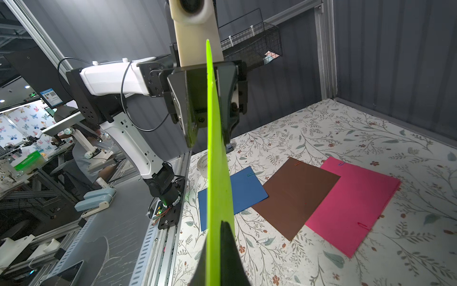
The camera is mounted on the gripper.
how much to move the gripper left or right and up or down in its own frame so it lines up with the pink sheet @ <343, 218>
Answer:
right 25.5 cm, down 20.0 cm
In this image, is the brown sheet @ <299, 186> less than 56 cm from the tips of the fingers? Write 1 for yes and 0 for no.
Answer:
1
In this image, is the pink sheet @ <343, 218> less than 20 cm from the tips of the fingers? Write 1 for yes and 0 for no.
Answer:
0
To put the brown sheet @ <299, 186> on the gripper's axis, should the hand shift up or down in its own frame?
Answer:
down
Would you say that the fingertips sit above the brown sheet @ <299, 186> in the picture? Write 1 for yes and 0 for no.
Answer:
0
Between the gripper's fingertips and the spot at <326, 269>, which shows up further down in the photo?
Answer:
the spot at <326, 269>
